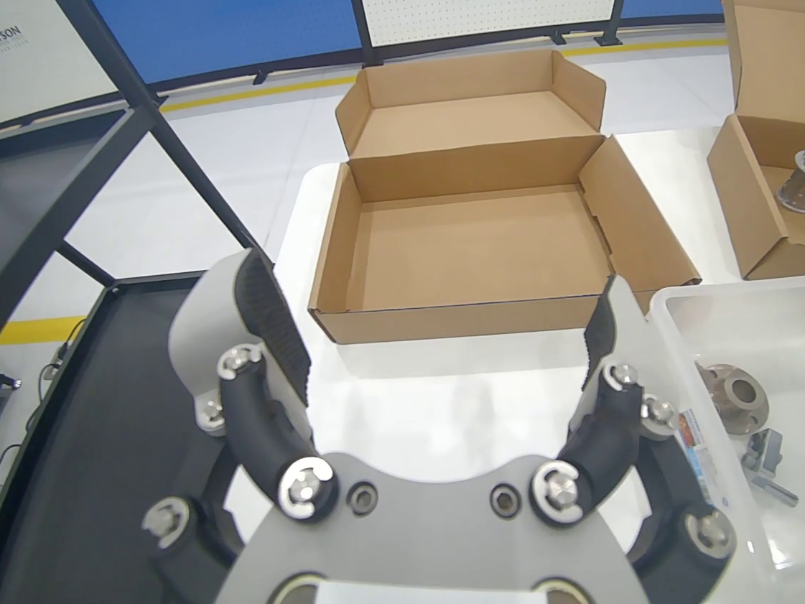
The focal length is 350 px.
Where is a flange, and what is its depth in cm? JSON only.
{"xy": [734, 395], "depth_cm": 25.6}
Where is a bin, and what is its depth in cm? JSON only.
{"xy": [681, 302], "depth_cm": 24.5}
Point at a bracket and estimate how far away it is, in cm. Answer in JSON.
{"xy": [768, 454], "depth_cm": 23.1}
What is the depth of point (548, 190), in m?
0.44
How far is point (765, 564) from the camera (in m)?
0.14
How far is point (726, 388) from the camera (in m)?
0.26
